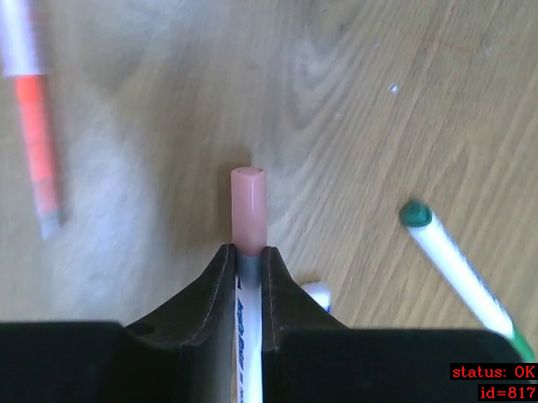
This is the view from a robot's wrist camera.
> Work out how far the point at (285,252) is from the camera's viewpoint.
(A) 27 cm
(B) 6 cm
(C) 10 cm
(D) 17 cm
D
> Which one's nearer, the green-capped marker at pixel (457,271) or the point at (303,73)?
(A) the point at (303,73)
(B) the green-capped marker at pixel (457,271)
A
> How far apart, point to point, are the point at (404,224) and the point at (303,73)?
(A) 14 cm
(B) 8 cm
B
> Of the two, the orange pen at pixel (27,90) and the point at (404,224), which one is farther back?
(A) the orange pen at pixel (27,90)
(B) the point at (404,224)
B
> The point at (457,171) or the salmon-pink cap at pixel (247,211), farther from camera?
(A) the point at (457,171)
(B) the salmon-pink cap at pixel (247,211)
A
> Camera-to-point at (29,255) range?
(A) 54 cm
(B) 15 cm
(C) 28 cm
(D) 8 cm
B
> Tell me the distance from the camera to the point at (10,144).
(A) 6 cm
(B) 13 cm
B
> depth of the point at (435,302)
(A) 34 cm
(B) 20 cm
B
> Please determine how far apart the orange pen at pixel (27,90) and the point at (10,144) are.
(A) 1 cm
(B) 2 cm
B
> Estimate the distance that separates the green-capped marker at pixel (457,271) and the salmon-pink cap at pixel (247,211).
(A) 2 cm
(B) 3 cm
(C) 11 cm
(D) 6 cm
C
